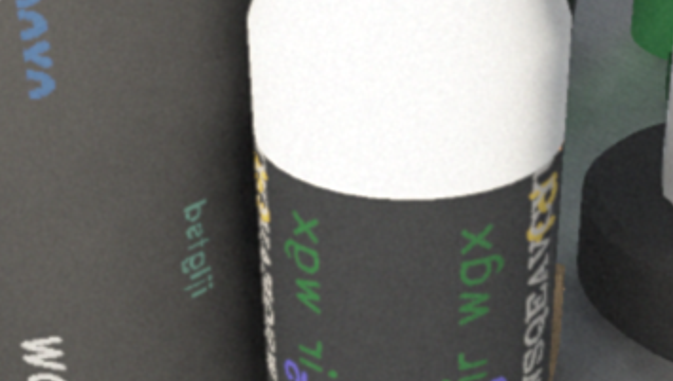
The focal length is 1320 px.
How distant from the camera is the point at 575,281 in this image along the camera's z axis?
0.417m

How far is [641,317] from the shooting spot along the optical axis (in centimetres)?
37.5

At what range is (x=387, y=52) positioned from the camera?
21.9cm

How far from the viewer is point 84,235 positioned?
254 millimetres

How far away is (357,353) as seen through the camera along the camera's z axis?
0.814 ft

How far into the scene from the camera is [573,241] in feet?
1.439

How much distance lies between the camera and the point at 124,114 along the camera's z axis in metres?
0.245

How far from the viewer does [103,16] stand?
0.772 ft

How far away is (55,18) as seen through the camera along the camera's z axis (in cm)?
23.3
